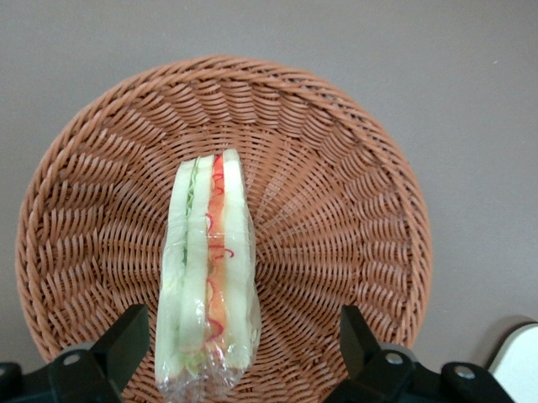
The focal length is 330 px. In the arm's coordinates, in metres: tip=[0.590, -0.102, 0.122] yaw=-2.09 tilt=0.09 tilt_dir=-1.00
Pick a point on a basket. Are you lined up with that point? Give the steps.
Basket: pixel (337, 206)
Spot straight below the gripper: (247, 300)
Gap right in the image ≈ 0.072 m
Gap up in the image ≈ 0.043 m
Image right, in the arm's axes = (cos(yaw), sin(yaw)) = (cos(-2.09), sin(-2.09)) = (-0.496, -0.868)
Image up, in the arm's axes = (-sin(yaw), cos(yaw)) = (0.868, -0.496)
Move = gap right × image right + gap up × image up = 0.072 × (-0.496, -0.868) + 0.043 × (0.868, -0.496) = (0.002, -0.084) m
New position = tip + move = (0.590, -0.102) + (0.002, -0.084) = (0.592, -0.186) m
Length of the move = √(0.002² + (-0.084)²) = 0.084 m
Lined up (within 0.02 m)? 0.084 ≥ 0.02, so no
